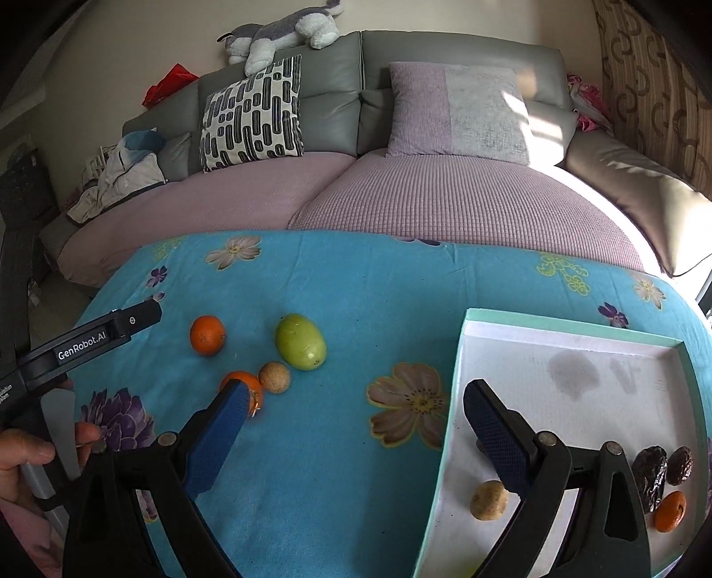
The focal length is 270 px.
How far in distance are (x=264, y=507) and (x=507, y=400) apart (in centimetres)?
18.9

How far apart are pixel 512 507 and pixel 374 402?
0.130 m

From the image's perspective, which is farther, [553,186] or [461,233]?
[553,186]

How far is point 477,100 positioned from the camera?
502 millimetres

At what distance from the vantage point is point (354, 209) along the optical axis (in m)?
0.424

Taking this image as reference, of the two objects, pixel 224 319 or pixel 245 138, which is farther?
pixel 245 138

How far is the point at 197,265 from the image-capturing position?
0.347 metres

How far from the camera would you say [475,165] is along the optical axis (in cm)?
50.8

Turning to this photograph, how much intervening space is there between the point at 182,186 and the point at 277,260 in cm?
71.0

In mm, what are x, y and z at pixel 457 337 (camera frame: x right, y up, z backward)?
(89, -28, -225)

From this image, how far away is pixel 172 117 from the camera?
89.0 centimetres

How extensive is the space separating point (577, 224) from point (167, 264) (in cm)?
68.0

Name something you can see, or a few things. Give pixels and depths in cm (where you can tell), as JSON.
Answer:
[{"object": "green mango", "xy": [300, 341], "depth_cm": 20.6}, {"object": "small tan round fruit", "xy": [275, 377], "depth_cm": 19.8}, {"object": "small orange", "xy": [670, 511]}, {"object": "white tray", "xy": [578, 337], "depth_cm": 18.1}]

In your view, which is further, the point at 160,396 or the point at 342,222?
the point at 342,222

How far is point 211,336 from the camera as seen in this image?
22.7 centimetres

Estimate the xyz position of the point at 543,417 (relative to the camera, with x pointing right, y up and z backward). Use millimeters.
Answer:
(141, -84, -156)

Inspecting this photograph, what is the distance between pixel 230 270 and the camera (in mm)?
329

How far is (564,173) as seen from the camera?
20.53 inches
